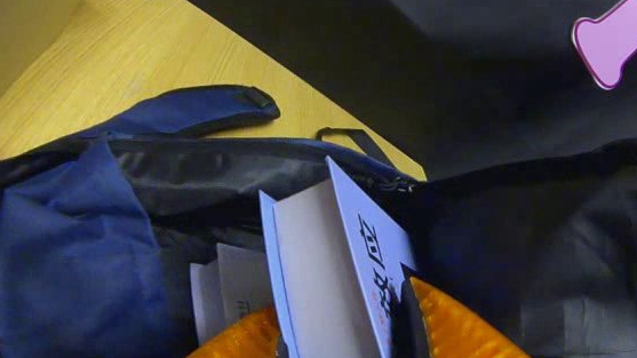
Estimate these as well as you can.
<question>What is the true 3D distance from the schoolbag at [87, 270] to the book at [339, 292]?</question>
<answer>About 14.7 cm</answer>
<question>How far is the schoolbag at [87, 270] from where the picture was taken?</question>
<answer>About 16.9 cm</answer>
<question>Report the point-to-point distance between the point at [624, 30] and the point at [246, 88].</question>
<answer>About 55.2 cm</answer>
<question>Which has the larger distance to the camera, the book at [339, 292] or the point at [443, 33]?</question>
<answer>The point at [443, 33]</answer>
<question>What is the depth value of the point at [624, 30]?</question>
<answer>About 35.1 cm</answer>
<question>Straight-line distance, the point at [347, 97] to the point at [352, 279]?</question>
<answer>About 45.3 cm</answer>
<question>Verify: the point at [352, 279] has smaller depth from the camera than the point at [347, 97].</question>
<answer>Yes</answer>
